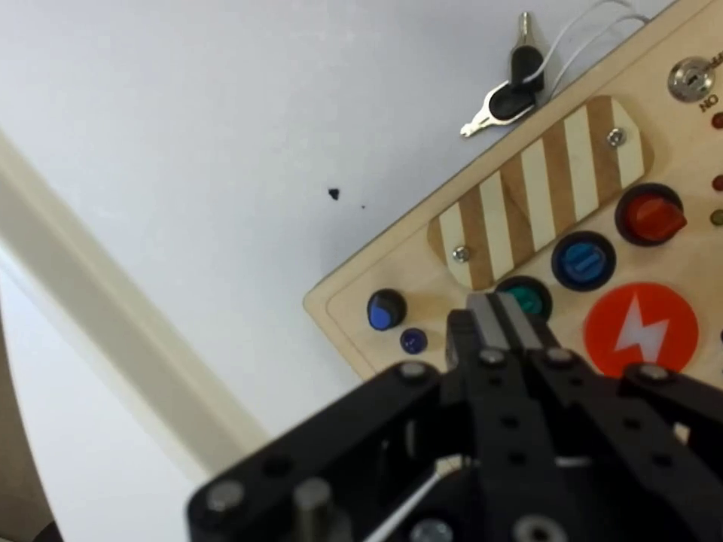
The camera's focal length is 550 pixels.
Tell me how much more distant the surface at <0, 519> is than the surface at <330, 445>. Tell me briefly.

Estimated 46.3 inches.

Could you estimate how far the surface at <151, 325> is from the camera? Tell me briefly.

It's 11.1 inches away.

Estimate the camera's range to the surface at <626, 221>. Tell me briefly.

About 7.6 inches.

